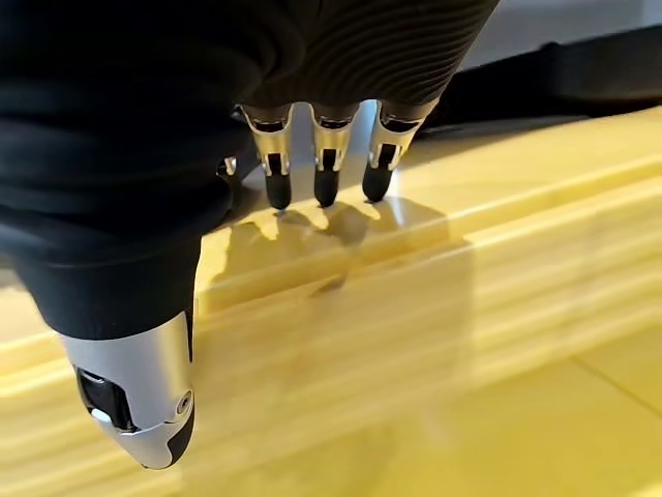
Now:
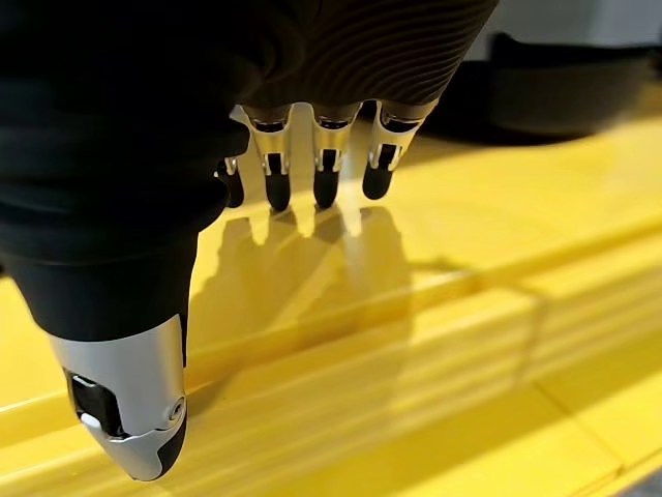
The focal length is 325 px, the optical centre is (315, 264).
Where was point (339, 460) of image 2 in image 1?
[447, 398]
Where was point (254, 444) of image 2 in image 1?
[362, 367]
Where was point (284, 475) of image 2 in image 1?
[393, 411]
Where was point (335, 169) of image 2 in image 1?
on the gripper
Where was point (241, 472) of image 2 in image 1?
[351, 401]
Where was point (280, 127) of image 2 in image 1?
on the gripper
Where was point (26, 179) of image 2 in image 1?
on the gripper
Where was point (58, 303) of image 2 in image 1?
on the gripper
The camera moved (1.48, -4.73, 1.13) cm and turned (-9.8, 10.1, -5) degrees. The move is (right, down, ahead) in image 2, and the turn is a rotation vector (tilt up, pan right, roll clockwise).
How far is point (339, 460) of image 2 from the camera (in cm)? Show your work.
Same point in image 1: (447, 398)
Lens distortion: small
Without the rotation = (447, 398) rotated by (9.8, -10.1, 5) degrees = (371, 339)
Disparity in y = 339 - 460 = -121 px
Pixels from centre = 339 - 264 = 75 px
Depth = (focal length × move down - pixels from centre × move ahead) / disparity = (325 × (-4.73) - 75 × 1.13) / (-121) = (-1537.25 - 84.75) / (-121) = -1622 / (-121) = 13.4 cm
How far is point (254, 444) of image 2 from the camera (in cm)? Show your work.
Same point in image 1: (362, 367)
Lens distortion: small
Without the rotation = (362, 367) rotated by (9.8, -10.1, 5) degrees = (297, 309)
Disparity in y = 309 - 444 = -135 px
Pixels from centre = 309 - 264 = 45 px
Depth = (focal length × move down - pixels from centre × move ahead) / disparity = (325 × (-4.73) - 45 × 1.13) / (-135) = (-1537.25 - 50.85) / (-135) = -1588.1 / (-135) = 11.8 cm
